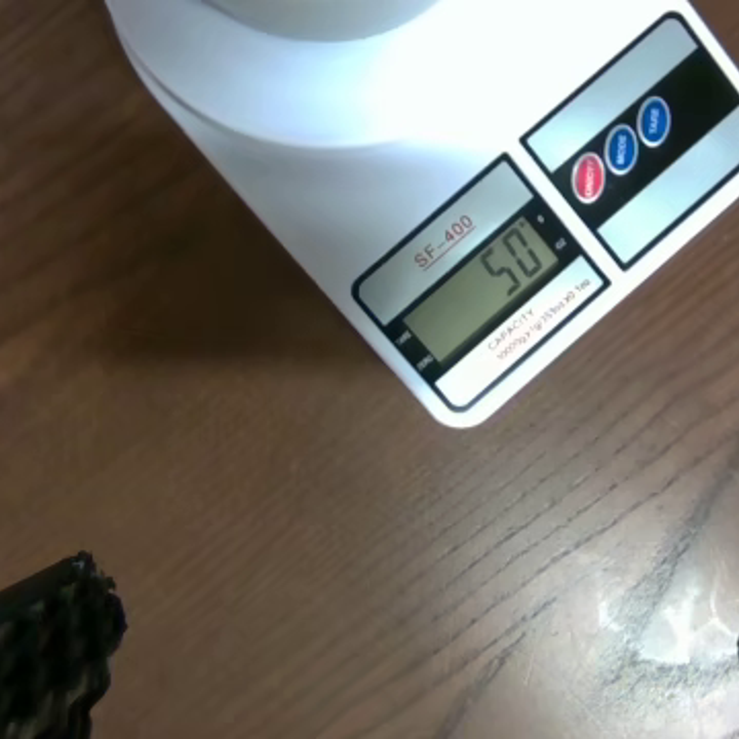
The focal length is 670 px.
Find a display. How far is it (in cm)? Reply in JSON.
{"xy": [483, 290], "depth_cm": 21.7}
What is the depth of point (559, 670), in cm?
23.6
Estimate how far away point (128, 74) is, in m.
0.23
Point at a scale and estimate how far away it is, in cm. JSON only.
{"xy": [483, 152], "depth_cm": 21.4}
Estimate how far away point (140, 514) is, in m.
0.23
